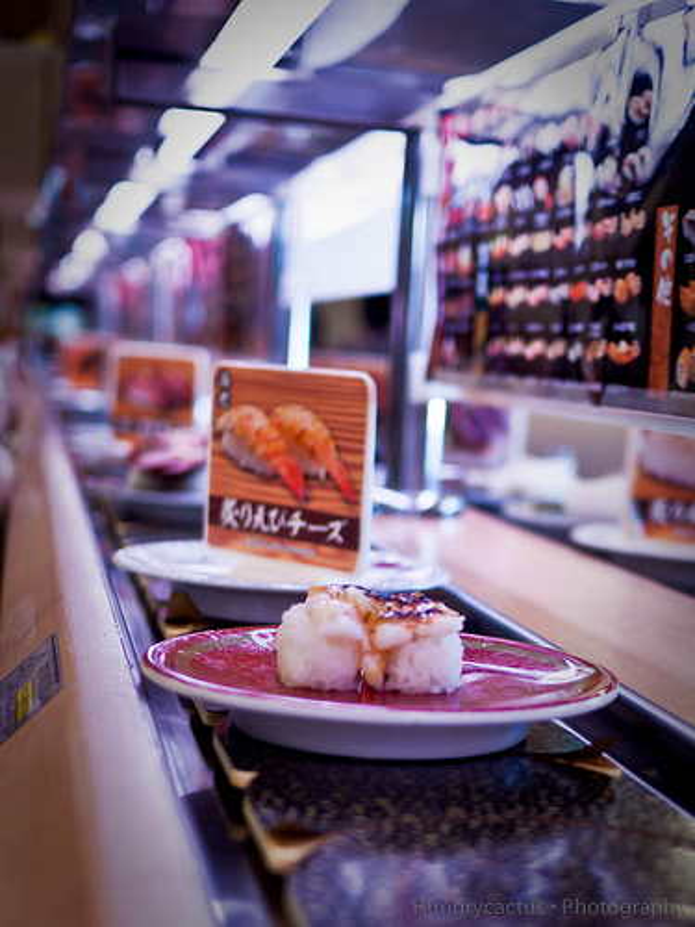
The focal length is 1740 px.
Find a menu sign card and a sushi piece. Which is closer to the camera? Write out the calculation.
Menu sign card: pixel (291, 464), depth ~ 78.5 cm
Sushi piece: pixel (369, 642), depth ~ 58.5 cm
Comparison: 58.5 < 78.5
Closer to the camera: sushi piece
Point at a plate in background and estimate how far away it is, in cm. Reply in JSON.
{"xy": [262, 577], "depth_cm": 76.8}
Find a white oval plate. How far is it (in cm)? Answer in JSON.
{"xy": [371, 712], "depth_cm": 55.7}
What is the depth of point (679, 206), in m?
0.760
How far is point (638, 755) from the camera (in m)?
0.608
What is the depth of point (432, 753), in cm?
58.3
